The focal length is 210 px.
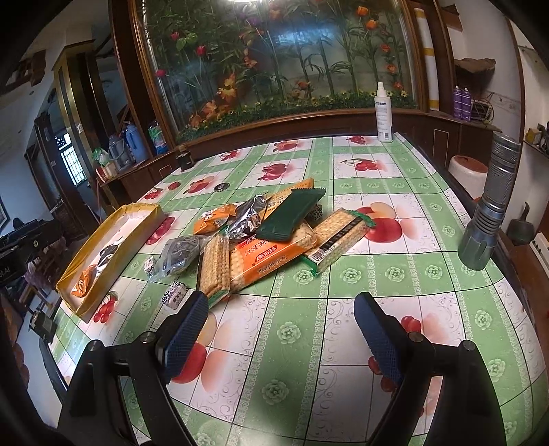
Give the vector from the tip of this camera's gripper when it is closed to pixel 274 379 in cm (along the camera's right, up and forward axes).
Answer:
(-0.6, -8.4, 2.0)

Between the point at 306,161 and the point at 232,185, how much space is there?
18.3 centimetres

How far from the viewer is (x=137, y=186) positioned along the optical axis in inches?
57.91

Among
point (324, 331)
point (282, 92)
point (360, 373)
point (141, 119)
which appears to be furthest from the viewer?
point (141, 119)

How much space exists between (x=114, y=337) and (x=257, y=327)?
0.704 ft

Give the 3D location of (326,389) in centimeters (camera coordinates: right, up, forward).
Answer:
(3.7, -12.2, 13.3)

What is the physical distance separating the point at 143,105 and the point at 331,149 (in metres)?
1.69

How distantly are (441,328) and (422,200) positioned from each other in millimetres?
217

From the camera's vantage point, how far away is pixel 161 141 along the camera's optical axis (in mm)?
1354

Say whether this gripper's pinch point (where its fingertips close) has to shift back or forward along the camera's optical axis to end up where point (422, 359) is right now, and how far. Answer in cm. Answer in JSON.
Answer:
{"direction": "back", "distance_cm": 7.6}

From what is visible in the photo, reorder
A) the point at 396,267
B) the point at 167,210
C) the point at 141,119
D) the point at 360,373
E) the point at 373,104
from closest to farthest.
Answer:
the point at 360,373 < the point at 396,267 < the point at 167,210 < the point at 373,104 < the point at 141,119

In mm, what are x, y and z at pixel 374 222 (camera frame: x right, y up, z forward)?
(121, 18, 252)

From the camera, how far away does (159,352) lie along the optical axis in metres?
0.06

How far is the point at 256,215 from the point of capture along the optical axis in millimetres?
279

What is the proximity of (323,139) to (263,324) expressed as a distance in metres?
0.57

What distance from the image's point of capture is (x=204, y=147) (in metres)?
1.35

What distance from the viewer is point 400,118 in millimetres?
991

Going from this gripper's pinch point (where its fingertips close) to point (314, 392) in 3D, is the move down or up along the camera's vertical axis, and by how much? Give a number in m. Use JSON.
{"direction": "down", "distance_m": 0.088}

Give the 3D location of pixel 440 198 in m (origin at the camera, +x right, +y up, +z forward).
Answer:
(0.265, 0.063, 0.273)

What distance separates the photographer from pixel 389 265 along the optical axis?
0.689 ft

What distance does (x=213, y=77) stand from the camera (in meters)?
1.06

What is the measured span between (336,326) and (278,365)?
62 mm

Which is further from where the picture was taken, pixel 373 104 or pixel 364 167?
pixel 373 104

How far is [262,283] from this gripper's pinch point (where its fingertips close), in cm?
10.9

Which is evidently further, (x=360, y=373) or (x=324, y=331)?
(x=324, y=331)

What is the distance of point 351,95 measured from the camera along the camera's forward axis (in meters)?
1.05

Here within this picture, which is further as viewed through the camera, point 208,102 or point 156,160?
point 156,160
